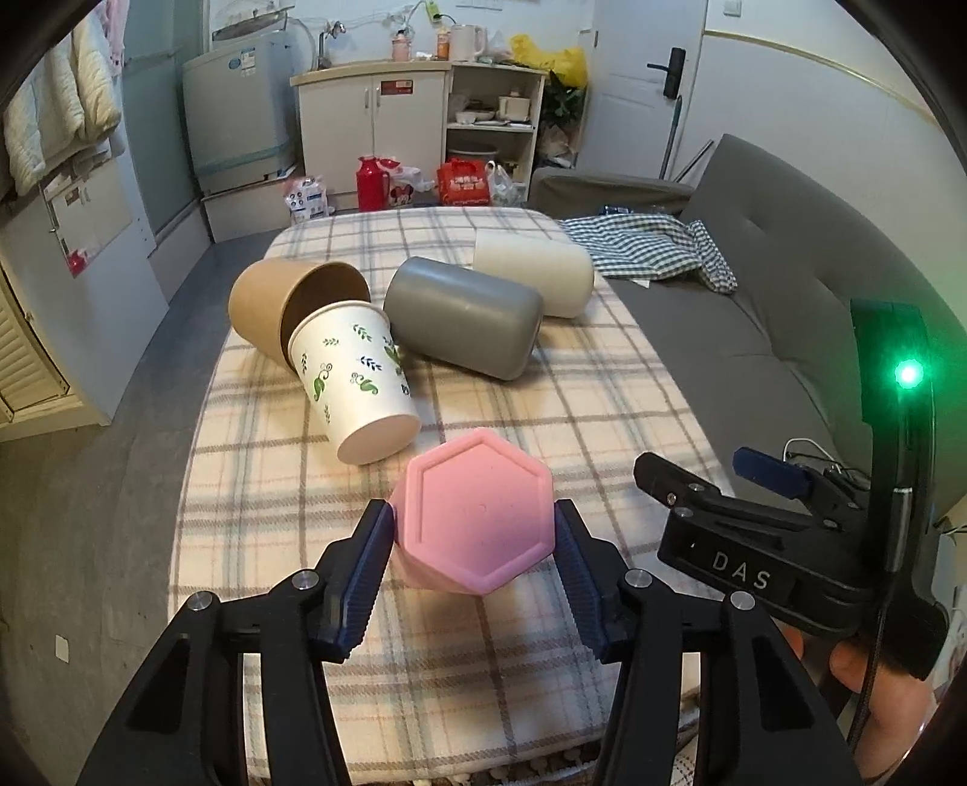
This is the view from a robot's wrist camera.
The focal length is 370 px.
in this photo, which way does the grey cup at (454, 315) have to slide to end up at the brown paper cup at (277, 293): right or left?
left
Quick check: is the white printed cup at (344, 356) too wide for fingers that open to 11 cm?
no
Compared with 4 cm, is the grey cup at (454, 315) narrower?
no
the spot where the brown paper cup at (277, 293) is: what camera-relative move (left/right, up/down, forward/back) gets the white printed cup at (344, 356) there?
left: 5.3 cm, up: 4.5 cm, forward: 0.9 cm
